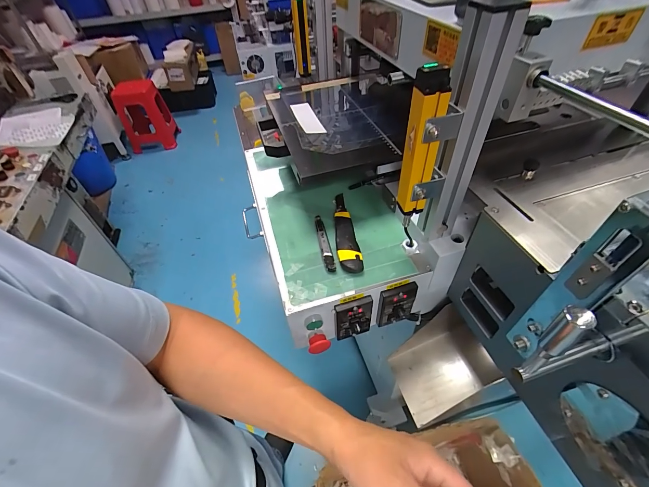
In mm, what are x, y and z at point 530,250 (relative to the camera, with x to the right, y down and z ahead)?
(244, 8, 361)

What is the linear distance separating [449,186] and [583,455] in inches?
13.95

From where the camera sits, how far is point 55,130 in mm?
1171

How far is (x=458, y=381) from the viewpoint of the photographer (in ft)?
1.964

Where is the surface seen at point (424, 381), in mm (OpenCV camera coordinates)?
(207, 284, 630)

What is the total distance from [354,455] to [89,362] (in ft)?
0.717

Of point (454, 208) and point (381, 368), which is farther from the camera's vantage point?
point (381, 368)

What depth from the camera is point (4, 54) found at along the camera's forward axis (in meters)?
1.319

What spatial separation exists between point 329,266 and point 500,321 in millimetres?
264

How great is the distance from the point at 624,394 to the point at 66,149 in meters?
1.630

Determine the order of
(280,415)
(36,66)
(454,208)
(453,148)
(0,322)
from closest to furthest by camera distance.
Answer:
(0,322) < (280,415) < (453,148) < (454,208) < (36,66)

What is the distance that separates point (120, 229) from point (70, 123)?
1036 mm

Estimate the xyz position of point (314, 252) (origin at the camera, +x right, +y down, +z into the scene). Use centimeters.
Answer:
(-1.8, 1.5, 53.1)

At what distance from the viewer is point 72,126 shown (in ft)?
4.049

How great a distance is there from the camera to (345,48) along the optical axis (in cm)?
70.3

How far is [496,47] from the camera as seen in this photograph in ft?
0.971

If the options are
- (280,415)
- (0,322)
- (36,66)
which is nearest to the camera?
(0,322)

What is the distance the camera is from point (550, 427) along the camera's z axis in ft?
1.256

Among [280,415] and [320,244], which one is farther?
[320,244]

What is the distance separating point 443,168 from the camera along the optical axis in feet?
1.326

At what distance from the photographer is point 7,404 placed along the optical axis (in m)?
0.160

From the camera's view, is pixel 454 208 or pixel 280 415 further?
pixel 454 208

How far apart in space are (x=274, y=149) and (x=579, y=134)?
1.913ft
